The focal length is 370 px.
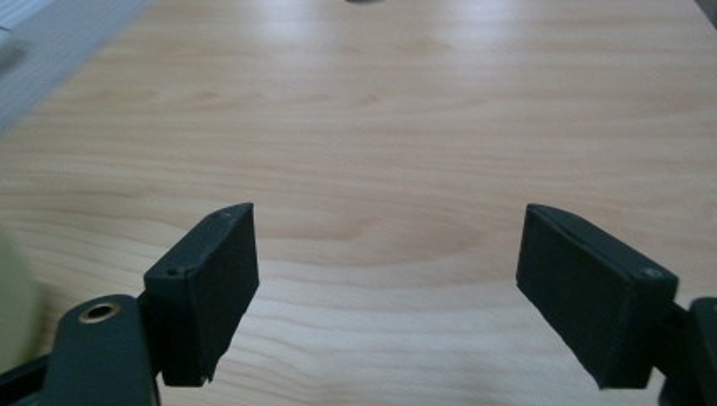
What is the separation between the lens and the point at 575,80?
228mm

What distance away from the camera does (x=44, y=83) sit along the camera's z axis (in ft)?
1.00

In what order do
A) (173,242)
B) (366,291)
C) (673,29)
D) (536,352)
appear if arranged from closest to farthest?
(536,352), (366,291), (173,242), (673,29)

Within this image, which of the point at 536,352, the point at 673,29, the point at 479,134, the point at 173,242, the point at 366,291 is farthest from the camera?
the point at 673,29

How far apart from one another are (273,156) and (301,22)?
0.540 feet

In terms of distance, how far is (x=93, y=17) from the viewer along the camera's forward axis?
1.251 ft

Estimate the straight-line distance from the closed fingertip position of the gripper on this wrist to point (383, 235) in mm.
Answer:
64

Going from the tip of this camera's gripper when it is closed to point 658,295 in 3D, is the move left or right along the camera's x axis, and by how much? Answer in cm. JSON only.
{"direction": "right", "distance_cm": 4.1}

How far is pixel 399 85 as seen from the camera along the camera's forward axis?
0.25 m

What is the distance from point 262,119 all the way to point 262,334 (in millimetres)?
141

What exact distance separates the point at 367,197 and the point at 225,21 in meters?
0.26

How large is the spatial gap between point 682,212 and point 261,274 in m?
0.19

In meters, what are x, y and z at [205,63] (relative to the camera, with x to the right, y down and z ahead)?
(-0.122, -0.112, 0.294)

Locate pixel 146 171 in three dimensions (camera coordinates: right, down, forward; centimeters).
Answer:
(-12.9, -1.9, 22.3)

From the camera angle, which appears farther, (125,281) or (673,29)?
(673,29)

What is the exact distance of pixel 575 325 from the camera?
7.5cm

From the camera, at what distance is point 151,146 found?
0.24 metres

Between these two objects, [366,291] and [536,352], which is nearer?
[536,352]

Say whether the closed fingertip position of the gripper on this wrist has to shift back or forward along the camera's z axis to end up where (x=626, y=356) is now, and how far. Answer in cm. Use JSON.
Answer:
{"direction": "back", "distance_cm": 4.8}

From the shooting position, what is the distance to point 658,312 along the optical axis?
6.1 centimetres

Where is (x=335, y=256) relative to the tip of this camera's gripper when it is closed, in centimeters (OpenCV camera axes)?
(-1.9, 1.8, 5.9)

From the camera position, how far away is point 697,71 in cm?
22.0

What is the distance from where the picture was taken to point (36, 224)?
0.21 m

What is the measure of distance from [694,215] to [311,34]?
275 mm

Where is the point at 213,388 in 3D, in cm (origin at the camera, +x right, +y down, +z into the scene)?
(-5.6, 7.2, 14.2)

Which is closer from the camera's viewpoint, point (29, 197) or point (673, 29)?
point (29, 197)

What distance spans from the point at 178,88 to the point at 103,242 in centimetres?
13.5
